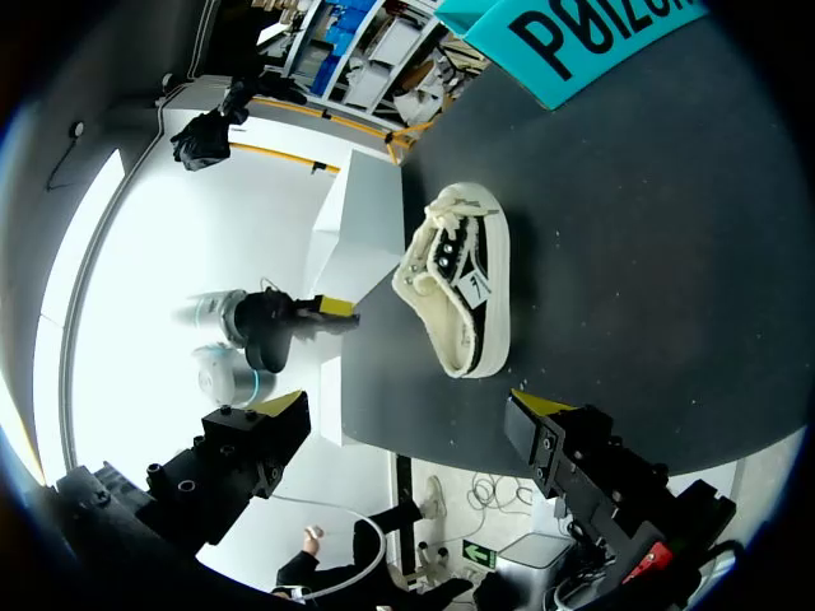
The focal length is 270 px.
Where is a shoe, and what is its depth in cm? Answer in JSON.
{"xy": [451, 276], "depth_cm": 27.0}
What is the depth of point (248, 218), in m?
1.535
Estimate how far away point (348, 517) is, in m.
1.306
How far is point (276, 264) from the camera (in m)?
1.591
